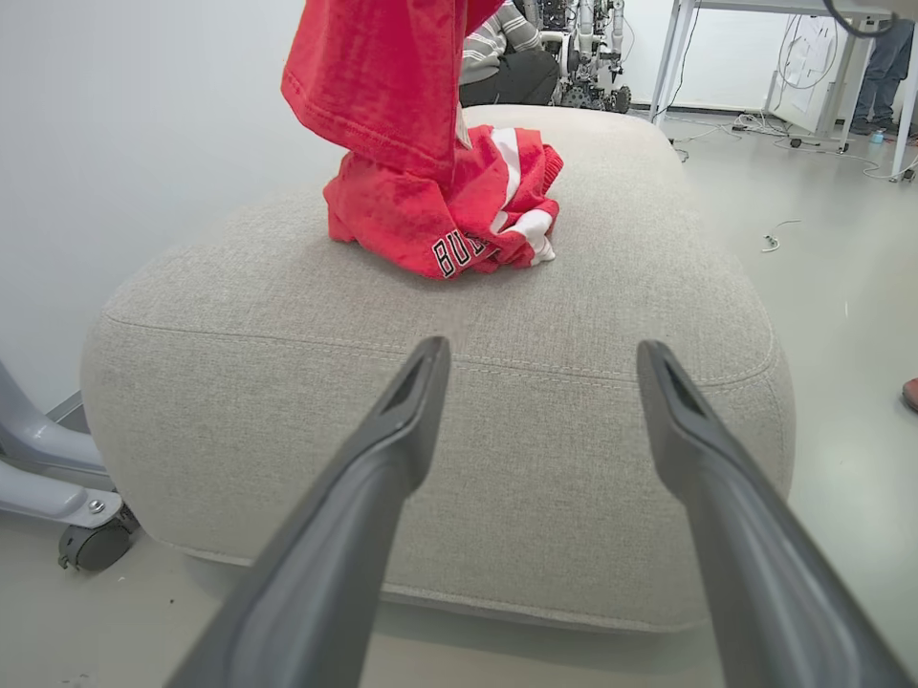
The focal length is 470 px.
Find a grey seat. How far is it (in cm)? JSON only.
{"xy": [538, 458], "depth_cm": 28.9}
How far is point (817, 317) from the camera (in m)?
1.024
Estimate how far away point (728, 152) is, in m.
2.396
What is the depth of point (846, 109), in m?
2.552
